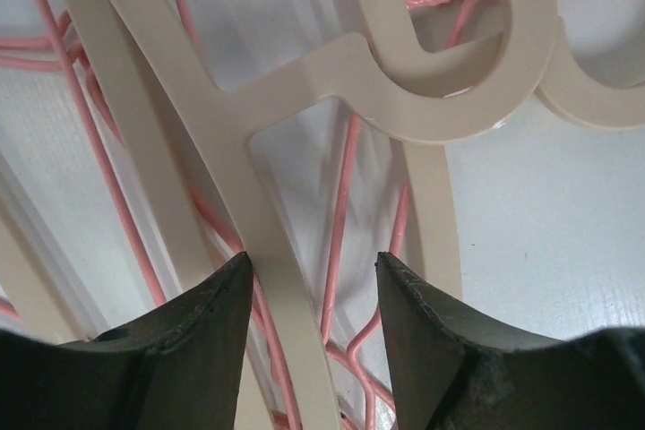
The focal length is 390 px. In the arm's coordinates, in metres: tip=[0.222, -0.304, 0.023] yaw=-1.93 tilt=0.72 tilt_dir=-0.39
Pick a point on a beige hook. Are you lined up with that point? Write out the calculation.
Beige hook: pixel (595, 105)
Going straight down, the gripper lands at: (314, 250)
Offset right in the picture ≈ 0.104 m
Offset up in the picture ≈ 0.059 m
Picture right, in the arm's axes = (cos(yaw), sin(yaw)) = (cos(-1.93), sin(-1.93)) = (-0.352, -0.936)
Picture up, in the arm's axes = (-sin(yaw), cos(yaw)) = (0.936, -0.352)
Move = offset right × picture right + offset up × picture up = 0.104 × (-0.352, -0.936) + 0.059 × (0.936, -0.352) = (0.019, -0.118) m
New position = tip + move = (0.222, -0.304) + (0.019, -0.118) = (0.241, -0.422) m
Distance to move = √(0.019² + (-0.118)²) = 0.120 m
Lined up (within 0.02 m)? 0.120 ≥ 0.02, so no
